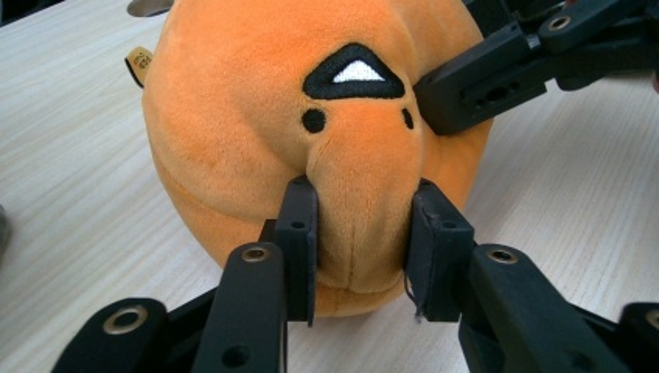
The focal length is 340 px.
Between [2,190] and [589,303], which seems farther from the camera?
[2,190]

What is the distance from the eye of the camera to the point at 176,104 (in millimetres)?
84

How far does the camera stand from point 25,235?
168 mm

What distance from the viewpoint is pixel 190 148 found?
8.5 cm

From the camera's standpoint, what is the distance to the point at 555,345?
4.7 centimetres

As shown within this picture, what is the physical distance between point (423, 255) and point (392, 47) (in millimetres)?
50

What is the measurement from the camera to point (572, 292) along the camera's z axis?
13.5 centimetres

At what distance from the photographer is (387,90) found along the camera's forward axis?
0.258 ft

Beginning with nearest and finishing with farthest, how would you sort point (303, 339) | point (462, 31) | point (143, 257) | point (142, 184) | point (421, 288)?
point (421, 288), point (462, 31), point (303, 339), point (143, 257), point (142, 184)

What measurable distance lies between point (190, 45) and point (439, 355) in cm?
13.1

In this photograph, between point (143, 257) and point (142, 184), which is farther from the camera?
point (142, 184)

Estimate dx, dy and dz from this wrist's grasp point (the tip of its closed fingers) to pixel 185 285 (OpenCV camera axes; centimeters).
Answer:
(-7.3, 3.6, 3.4)

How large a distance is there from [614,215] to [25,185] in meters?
0.303

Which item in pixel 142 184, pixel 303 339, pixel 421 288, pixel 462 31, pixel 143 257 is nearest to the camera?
pixel 421 288

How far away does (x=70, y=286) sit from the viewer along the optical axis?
0.151 meters

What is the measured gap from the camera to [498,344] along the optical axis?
60 mm

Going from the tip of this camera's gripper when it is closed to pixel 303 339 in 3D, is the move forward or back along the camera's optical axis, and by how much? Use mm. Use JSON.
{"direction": "forward", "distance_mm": 18}

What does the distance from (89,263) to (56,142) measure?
0.321 ft

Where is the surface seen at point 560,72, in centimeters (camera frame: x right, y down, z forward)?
(5.7, -2.9, 8.3)

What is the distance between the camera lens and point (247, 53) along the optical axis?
7.8 centimetres

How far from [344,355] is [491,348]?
0.260 ft

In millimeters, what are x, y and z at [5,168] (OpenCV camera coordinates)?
(-190, -11, 196)

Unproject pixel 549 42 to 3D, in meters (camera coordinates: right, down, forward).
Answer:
(0.055, -0.036, 0.084)

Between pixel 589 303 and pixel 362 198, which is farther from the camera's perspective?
pixel 589 303

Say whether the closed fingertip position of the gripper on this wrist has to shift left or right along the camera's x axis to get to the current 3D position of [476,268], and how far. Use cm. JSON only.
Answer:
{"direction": "right", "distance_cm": 1.8}

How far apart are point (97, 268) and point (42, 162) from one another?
0.091 m

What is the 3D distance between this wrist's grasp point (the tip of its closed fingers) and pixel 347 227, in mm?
35
